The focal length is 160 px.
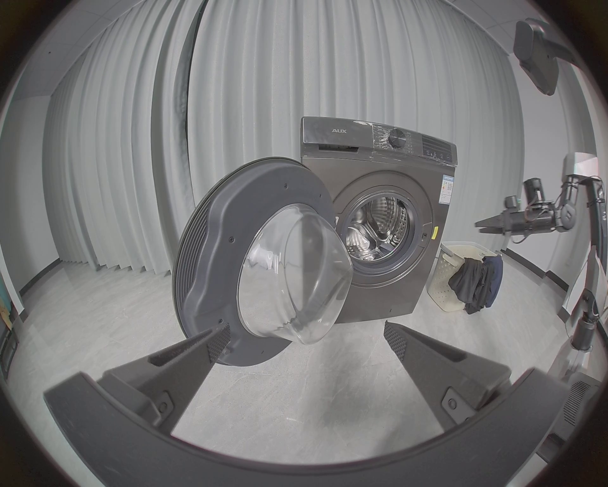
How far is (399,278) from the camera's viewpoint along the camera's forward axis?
0.621m

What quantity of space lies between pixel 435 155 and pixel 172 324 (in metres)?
1.368

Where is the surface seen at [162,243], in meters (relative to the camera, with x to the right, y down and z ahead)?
(-0.885, 0.001, 0.839)

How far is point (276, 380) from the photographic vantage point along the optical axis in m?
0.490

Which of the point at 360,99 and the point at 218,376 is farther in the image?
the point at 360,99

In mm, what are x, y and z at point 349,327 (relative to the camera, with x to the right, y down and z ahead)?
(217, 401, 722)

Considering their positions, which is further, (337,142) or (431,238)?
(431,238)

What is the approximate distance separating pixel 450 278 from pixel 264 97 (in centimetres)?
141.1

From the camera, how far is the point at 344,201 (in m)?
0.508

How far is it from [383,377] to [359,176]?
0.723 metres

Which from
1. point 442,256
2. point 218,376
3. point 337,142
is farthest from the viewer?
point 442,256

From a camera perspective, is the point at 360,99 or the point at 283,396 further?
the point at 360,99

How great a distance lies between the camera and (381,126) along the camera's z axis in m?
0.412

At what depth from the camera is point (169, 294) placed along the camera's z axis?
87.6 centimetres

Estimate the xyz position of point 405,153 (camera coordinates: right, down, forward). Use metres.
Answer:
(0.323, -0.285, 0.433)

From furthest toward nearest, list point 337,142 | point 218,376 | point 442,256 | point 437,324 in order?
point 442,256, point 437,324, point 218,376, point 337,142

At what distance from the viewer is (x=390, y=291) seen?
2.150ft

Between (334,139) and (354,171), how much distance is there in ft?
0.362

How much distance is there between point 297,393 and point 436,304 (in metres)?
0.906

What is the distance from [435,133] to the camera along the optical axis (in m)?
0.820

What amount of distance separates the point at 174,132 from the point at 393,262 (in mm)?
1338

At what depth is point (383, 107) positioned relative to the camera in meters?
0.768

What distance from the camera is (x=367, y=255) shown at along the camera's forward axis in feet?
2.136
